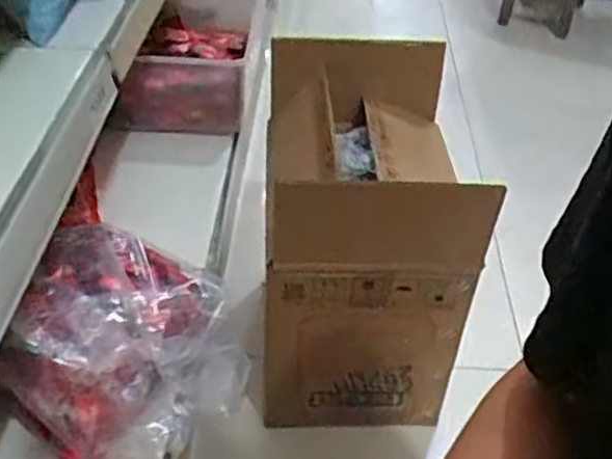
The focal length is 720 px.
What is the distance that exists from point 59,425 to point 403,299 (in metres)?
0.405

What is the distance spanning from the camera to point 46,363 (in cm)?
73.1

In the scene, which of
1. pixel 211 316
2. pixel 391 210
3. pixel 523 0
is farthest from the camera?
pixel 523 0

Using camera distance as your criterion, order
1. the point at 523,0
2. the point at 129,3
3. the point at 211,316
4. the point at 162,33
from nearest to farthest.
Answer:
the point at 211,316, the point at 129,3, the point at 162,33, the point at 523,0

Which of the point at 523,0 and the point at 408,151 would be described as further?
the point at 523,0

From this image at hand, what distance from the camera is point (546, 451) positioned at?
1.245 feet

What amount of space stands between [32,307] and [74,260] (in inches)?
2.75

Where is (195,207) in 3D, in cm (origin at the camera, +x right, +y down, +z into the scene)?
(-20.6, -4.2, 135.3)

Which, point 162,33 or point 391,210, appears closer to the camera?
point 391,210

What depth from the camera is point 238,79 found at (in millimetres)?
1278

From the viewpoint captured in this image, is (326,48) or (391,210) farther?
(326,48)

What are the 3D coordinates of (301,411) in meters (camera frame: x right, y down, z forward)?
(-0.006, 0.257, 1.011)

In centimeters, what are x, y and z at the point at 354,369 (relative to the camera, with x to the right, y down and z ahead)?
(6.4, 18.4, 94.1)

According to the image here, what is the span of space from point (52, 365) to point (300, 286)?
27.6 centimetres

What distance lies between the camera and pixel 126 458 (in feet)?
2.503

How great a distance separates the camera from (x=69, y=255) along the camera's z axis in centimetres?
79.9

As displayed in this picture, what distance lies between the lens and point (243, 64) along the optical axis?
127.7 centimetres

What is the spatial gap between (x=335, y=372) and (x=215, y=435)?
0.209 m

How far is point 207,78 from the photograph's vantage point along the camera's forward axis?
1232 millimetres

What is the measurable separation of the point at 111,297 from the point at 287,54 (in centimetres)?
42.7

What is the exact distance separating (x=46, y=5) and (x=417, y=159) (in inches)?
20.42

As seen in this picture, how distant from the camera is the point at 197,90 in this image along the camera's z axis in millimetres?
1215

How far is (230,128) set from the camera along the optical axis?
136.7 centimetres
